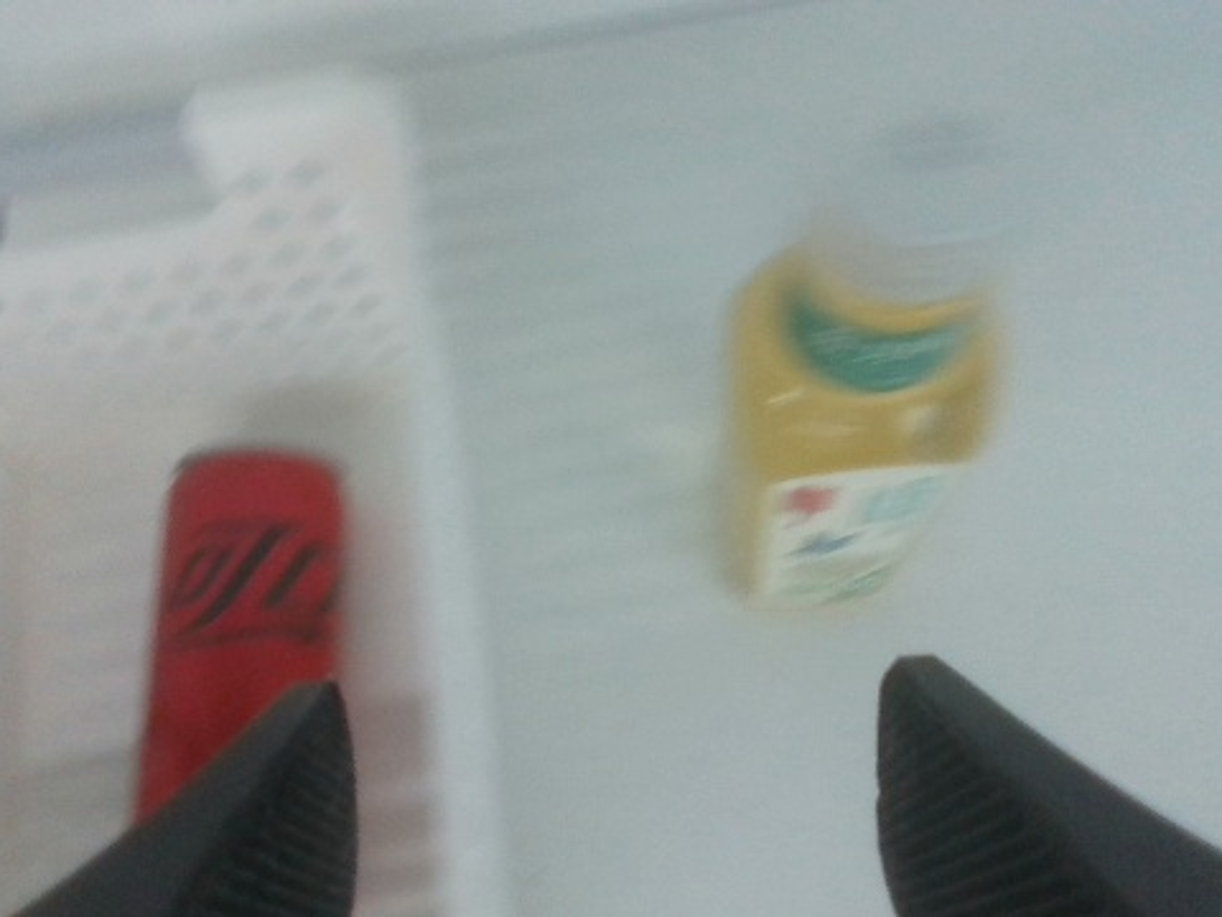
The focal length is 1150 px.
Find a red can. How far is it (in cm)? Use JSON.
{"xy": [245, 635], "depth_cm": 32.2}
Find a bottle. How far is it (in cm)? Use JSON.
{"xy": [861, 347], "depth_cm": 23.7}
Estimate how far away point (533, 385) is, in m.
0.43
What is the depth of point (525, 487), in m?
0.41
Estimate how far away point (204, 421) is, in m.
0.41
